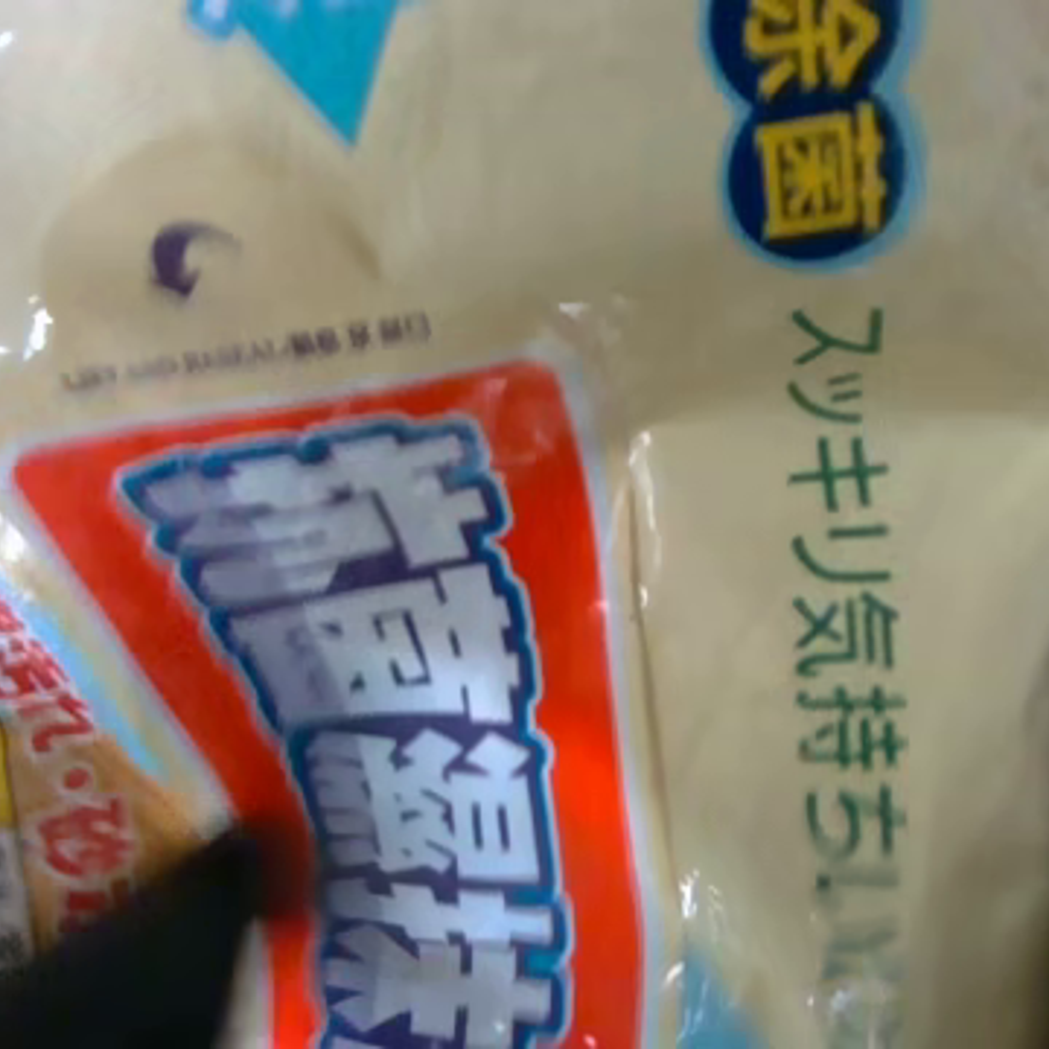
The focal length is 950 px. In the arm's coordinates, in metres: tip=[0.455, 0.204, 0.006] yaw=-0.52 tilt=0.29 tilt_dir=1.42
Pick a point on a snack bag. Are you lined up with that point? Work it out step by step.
Snack bag: pixel (418, 406)
Spot straight below the gripper: (619, 868)
Offset right in the image ≈ -0.015 m
Offset up in the image ≈ 0.046 m
Image right, in the arm's axes = (cos(yaw), sin(yaw)) = (cos(-0.52), sin(-0.52)) = (0.868, -0.497)
Image up, in the arm's axes = (-sin(yaw), cos(yaw)) = (0.497, 0.868)
Move = offset right × image right + offset up × image up = -0.015 × (0.868, -0.497) + 0.046 × (0.497, 0.868) = (0.010, 0.047) m
Target = tip + move = (0.455, 0.204) + (0.010, 0.047) = (0.465, 0.251) m
Distance to move = √(0.010² + 0.047²) = 0.048 m
Lined up (within 0.02 m)? 0.048 ≥ 0.02, so no
